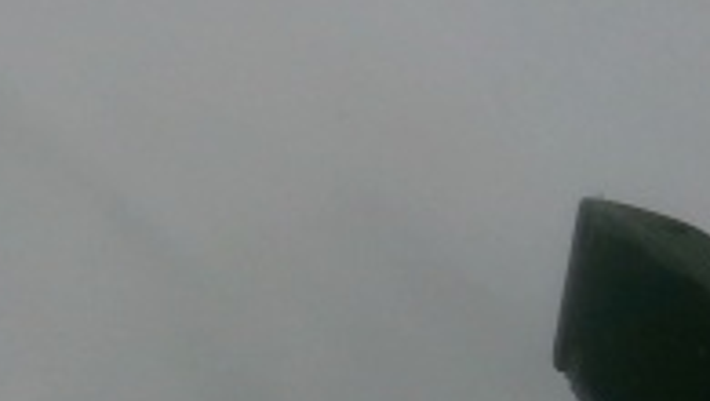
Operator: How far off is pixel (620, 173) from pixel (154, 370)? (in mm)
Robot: Approximately 163 mm.
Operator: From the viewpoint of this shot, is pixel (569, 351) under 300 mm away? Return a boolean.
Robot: true
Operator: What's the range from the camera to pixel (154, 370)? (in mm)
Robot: About 203 mm from the camera.
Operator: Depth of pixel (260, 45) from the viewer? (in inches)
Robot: Estimated at 11.2 in.
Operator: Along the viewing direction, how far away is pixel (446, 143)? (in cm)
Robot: Somewhere near 27.1 cm.
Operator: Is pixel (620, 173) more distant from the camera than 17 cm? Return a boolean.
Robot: true
